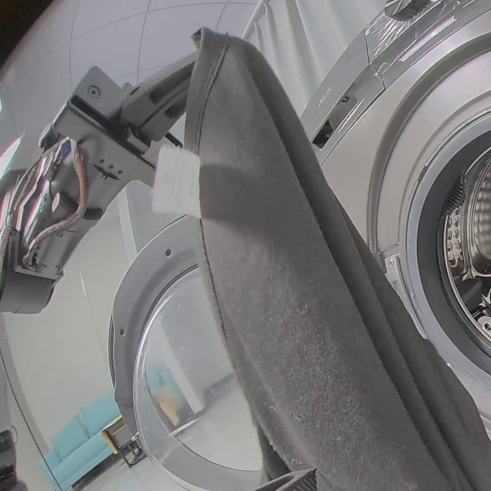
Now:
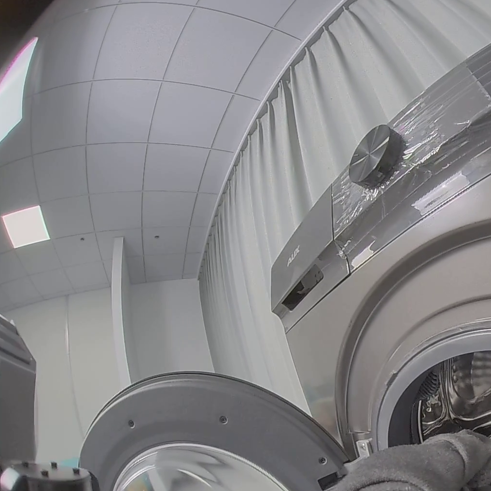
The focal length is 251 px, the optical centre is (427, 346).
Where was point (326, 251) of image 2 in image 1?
[361, 77]
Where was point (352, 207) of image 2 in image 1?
[387, 38]
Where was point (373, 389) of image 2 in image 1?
[402, 196]
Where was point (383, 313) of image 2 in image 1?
[413, 118]
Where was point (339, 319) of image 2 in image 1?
[371, 136]
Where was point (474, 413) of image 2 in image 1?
out of view
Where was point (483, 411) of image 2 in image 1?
out of view
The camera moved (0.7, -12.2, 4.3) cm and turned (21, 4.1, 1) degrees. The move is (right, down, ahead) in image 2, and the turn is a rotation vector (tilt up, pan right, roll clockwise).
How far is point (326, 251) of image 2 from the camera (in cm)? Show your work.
In image 1: (361, 77)
Lens distortion: too large to triangulate
Estimated depth ≈ 25.6 cm
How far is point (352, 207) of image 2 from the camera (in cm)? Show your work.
In image 1: (387, 38)
Lens distortion: too large to triangulate
Estimated depth ≈ 22.3 cm
